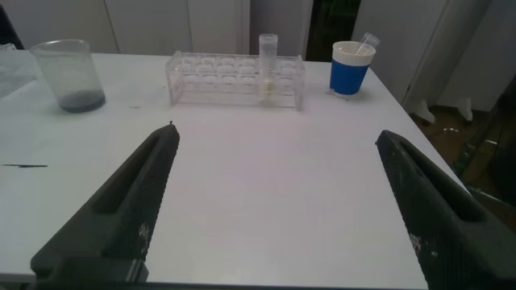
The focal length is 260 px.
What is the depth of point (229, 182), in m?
0.338
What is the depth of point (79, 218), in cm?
7.3
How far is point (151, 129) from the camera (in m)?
0.421
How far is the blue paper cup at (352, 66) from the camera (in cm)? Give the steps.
True size ≈ 10.3 cm
Endpoints: (350, 94), (354, 42)
Size in pixels = √((354 - 350)² + (94 - 42)²) = 52 px
Distance = focal length × true size / size in pixels = 260 × 10.3 / 52 = 51.5 cm
